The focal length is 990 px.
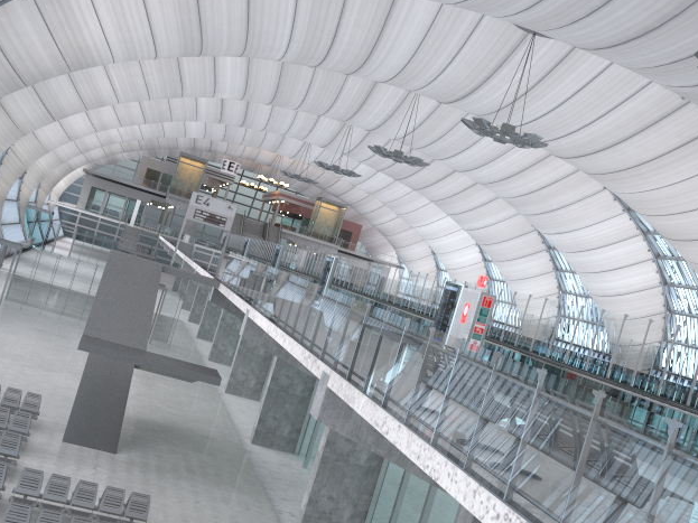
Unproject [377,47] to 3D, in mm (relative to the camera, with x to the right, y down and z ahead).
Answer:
(1346, -10157, 47278)

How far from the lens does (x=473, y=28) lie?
147ft

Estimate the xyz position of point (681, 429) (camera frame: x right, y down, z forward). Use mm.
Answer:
(1907, 964, 5589)

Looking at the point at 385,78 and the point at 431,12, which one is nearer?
the point at 431,12

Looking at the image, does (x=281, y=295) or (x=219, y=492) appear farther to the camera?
(x=219, y=492)

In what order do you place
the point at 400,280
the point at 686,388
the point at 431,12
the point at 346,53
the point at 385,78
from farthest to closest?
the point at 385,78 > the point at 346,53 > the point at 431,12 > the point at 400,280 > the point at 686,388

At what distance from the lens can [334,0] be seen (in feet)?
145

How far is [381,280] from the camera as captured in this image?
124 ft

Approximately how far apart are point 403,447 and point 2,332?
3535 centimetres

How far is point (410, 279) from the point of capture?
34147mm

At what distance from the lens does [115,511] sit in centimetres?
2011

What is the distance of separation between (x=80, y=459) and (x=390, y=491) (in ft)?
25.8

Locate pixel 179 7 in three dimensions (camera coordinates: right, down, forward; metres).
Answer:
(-7.40, -11.17, 44.27)

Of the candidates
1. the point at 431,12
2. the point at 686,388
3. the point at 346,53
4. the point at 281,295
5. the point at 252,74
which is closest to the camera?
the point at 686,388

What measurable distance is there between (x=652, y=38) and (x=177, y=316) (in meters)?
29.5

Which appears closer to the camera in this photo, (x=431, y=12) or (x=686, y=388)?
(x=686, y=388)

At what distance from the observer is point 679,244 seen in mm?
56385

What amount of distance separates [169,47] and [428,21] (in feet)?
40.7

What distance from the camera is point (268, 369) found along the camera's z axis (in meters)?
44.3

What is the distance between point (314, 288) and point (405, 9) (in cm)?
2974

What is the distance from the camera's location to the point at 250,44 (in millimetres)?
48068

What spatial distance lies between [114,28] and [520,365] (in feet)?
132

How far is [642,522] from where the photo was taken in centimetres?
570
